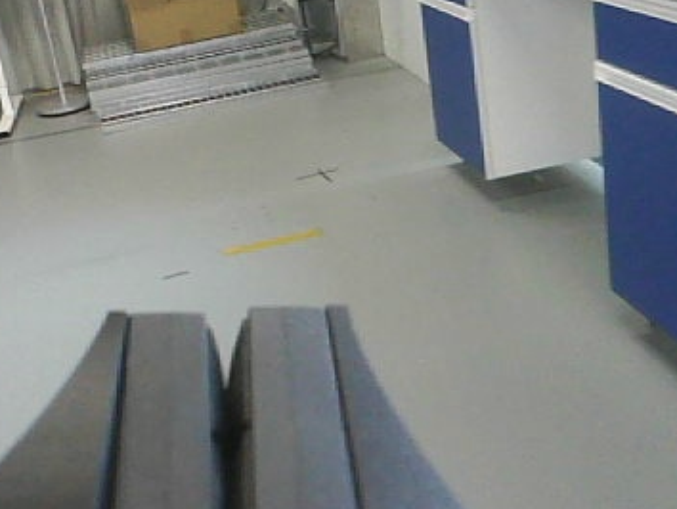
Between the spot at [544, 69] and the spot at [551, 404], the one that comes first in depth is the spot at [551, 404].
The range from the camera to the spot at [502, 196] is 8.7 feet.
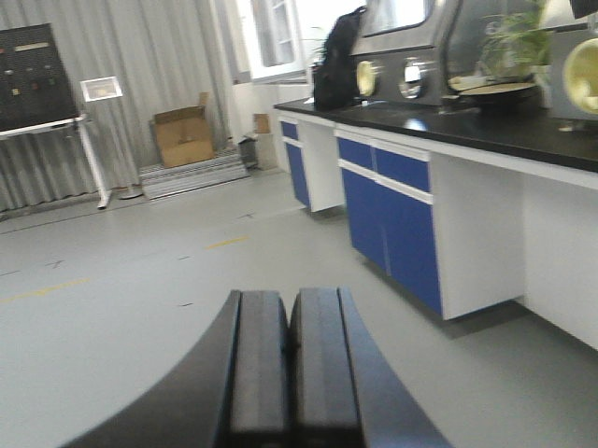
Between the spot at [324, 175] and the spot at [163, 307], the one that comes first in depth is the spot at [163, 307].
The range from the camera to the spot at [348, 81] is 7.2 feet.
